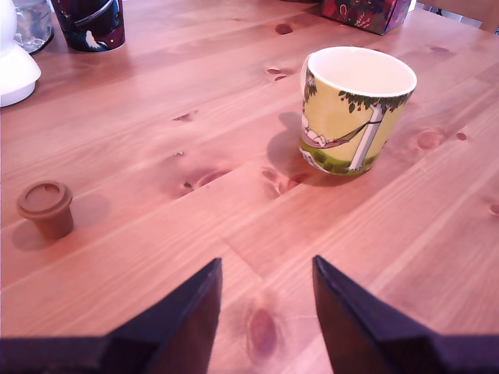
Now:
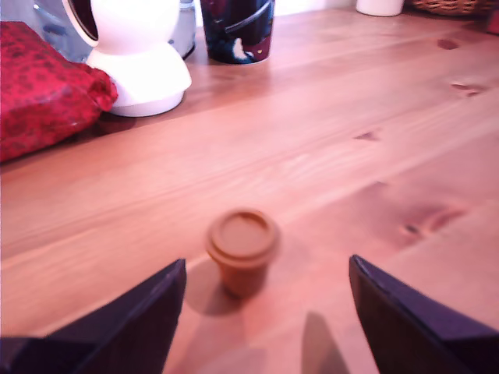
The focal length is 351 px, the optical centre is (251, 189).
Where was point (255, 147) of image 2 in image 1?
[91, 130]
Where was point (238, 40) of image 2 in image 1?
[89, 32]
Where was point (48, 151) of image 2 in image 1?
out of view
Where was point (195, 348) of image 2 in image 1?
[16, 270]
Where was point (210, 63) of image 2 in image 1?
[69, 51]
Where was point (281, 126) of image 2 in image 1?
[117, 111]
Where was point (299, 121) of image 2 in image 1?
[134, 105]
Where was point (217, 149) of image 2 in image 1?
[58, 134]
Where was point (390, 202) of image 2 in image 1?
[180, 167]
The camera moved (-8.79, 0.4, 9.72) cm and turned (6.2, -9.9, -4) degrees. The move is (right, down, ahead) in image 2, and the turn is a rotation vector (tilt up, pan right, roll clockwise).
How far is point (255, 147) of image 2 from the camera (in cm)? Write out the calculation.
Same point in image 1: (91, 130)
Lens distortion: small
With the camera's turn undone = (91, 130) rotated by (-6.2, 9.9, 4) degrees = (164, 163)
Disparity in x = 164 - 255 = -91 px
Pixels from centre = 164 - 251 = -87 px
Depth = (focal length · move right - pixels from centre · move ahead) / disparity = (351 · (-8.79) - (-87) · 9.72) / (-91) = (-3085.29 - (-845.64)) / (-91) = -2239.65 / (-91) = 24.6 cm
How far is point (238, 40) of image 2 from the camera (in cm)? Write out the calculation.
Same point in image 1: (89, 32)
Lens distortion: small
With the camera's turn undone = (89, 32) rotated by (-6.2, 9.9, 4) degrees = (171, 75)
Disparity in x = 171 - 238 = -67 px
Pixels from centre = 171 - 251 = -80 px
Depth = (focal length · move right - pixels from centre · move ahead) / disparity = (351 · (-8.79) - (-80) · 9.72) / (-67) = (-3085.29 - (-777.6)) / (-67) = -2307.69 / (-67) = 34.4 cm
